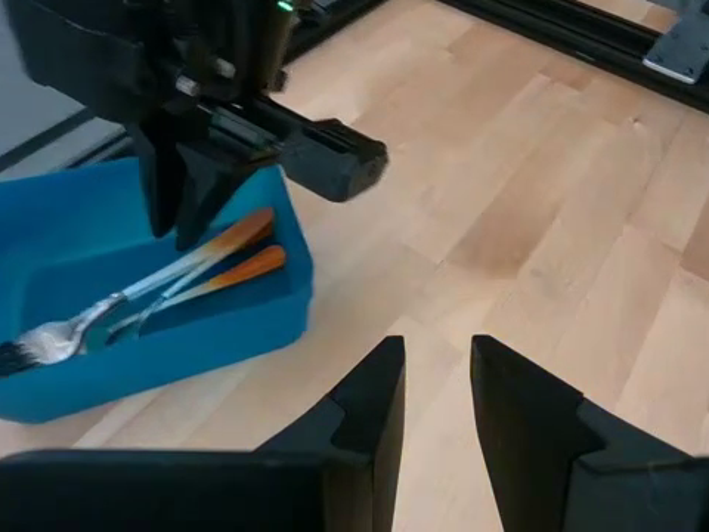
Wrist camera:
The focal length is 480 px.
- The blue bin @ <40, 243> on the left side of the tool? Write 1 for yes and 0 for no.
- 1
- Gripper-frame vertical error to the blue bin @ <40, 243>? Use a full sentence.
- The TCP, moving up or down in the gripper frame to center on the blue bin @ <40, 243>, needs to go 0.028m down.
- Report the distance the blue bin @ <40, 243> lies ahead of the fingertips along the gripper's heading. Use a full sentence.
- The remaining forward travel before the fingers are even with the blue bin @ <40, 243> is 0.184m.
